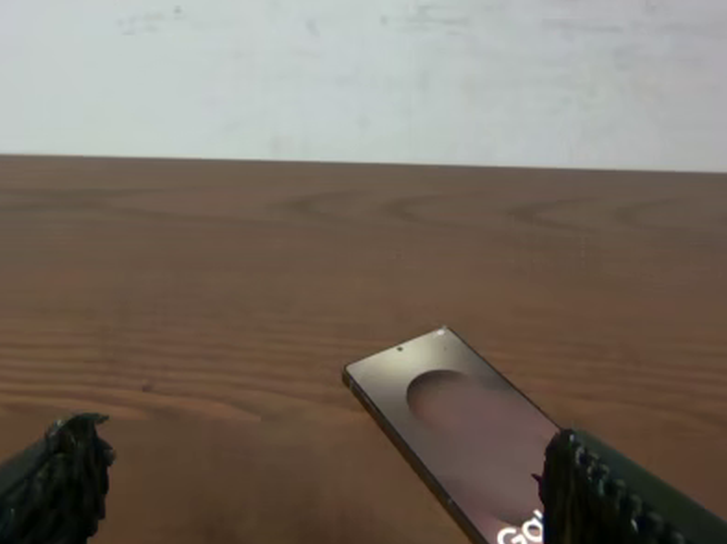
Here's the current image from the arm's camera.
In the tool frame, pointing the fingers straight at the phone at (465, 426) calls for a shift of 0.072 metres to the right and 0.145 metres down.
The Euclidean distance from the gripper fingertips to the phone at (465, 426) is 0.232 metres.
